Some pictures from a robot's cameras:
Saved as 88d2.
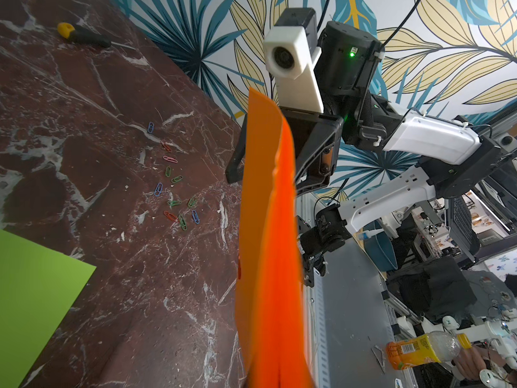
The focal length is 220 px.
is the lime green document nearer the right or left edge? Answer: Left
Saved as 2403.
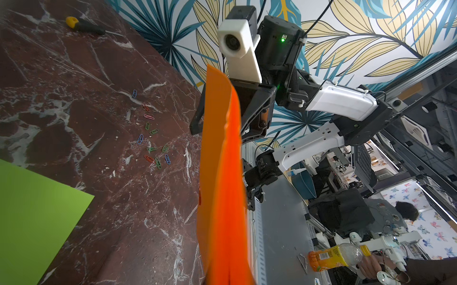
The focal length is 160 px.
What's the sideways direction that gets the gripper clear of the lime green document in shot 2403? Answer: Right
